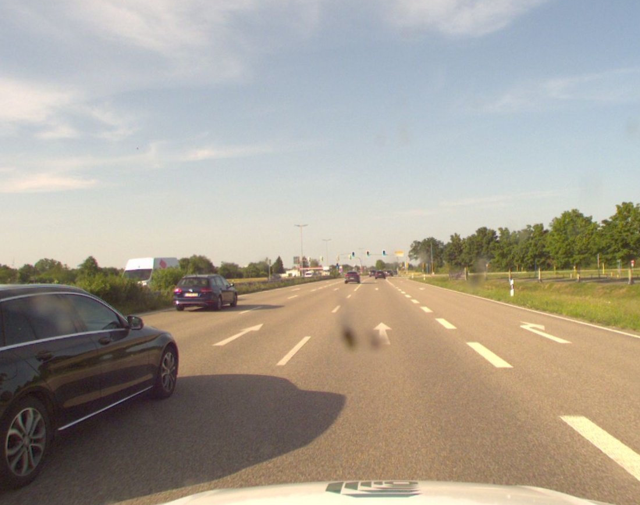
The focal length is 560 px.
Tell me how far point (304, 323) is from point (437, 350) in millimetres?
6843

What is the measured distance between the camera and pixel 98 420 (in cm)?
560

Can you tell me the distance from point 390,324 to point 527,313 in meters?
5.85

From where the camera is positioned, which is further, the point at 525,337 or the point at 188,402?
the point at 525,337

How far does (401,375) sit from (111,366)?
4025 millimetres

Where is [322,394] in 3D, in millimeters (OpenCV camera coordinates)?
(30, 1716, 6860)

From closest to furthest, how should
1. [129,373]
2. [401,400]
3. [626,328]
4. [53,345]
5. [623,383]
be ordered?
1. [53,345]
2. [129,373]
3. [401,400]
4. [623,383]
5. [626,328]

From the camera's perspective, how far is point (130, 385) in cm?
599

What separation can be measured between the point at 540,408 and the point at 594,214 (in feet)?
211

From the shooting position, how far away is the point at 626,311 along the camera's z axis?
54.5 ft

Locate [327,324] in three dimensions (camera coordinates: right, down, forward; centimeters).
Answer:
(23, 204, 1612)

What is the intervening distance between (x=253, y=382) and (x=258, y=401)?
119 centimetres

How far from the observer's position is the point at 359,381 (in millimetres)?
7652

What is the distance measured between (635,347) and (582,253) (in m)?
55.8

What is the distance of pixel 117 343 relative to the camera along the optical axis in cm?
579

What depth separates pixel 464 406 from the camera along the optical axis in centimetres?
600

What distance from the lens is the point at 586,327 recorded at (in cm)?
1385

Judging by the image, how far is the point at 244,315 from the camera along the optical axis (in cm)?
2001

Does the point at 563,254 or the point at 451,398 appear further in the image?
the point at 563,254

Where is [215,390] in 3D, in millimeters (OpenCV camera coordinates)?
(-1350, 1773, 7423)

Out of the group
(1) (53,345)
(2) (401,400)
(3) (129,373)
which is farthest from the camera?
(2) (401,400)

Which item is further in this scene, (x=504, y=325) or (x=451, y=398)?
(x=504, y=325)

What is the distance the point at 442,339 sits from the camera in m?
12.2
